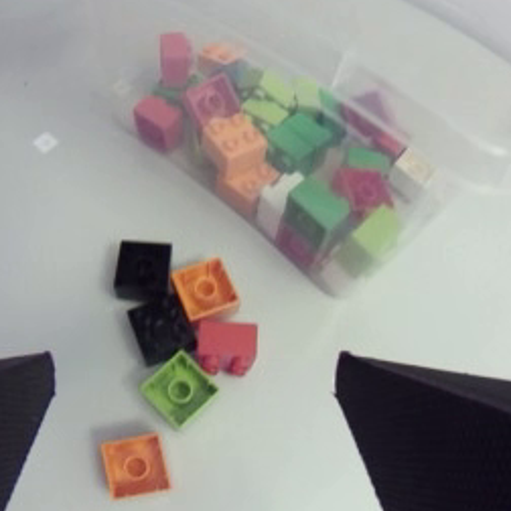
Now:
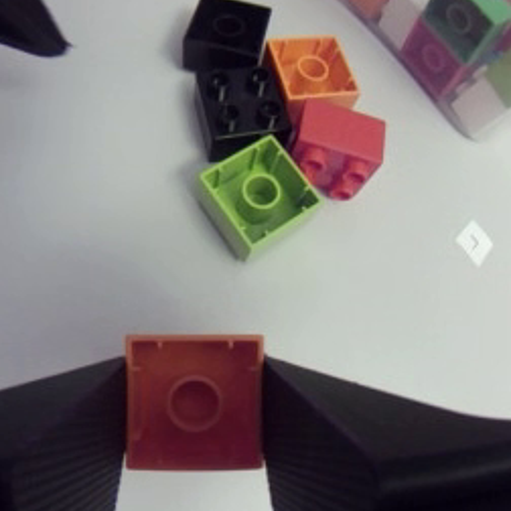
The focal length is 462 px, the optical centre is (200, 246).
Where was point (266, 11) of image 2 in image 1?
[168, 246]
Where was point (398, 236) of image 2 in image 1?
[286, 389]
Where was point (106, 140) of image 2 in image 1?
[74, 362]
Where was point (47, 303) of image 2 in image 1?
[60, 477]
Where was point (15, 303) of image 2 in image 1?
[38, 480]
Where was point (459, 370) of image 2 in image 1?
[348, 469]
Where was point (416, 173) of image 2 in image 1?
[296, 338]
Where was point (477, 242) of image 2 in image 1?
hidden
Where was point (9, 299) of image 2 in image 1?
[34, 478]
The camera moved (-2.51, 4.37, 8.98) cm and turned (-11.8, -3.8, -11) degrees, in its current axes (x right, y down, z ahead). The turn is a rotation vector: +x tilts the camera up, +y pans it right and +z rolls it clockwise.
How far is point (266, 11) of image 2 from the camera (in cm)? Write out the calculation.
In image 1: (168, 246)
Lens distortion: too large to triangulate
Estimated depth ≈ 18.0 cm
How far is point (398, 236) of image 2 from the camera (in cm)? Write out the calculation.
In image 1: (286, 389)
Lens distortion: too large to triangulate
Estimated depth ≈ 17.7 cm
